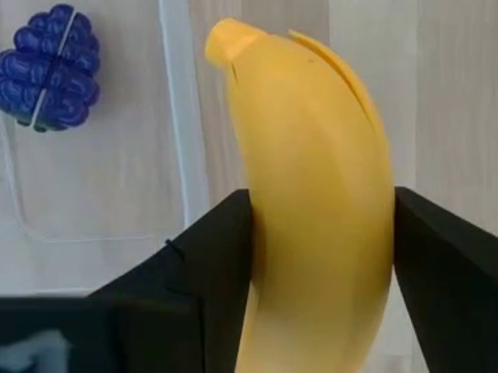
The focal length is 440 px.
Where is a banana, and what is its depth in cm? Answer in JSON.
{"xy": [304, 114], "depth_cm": 8.8}
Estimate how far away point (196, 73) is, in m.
0.248
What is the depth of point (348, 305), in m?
0.090
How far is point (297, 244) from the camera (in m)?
0.089
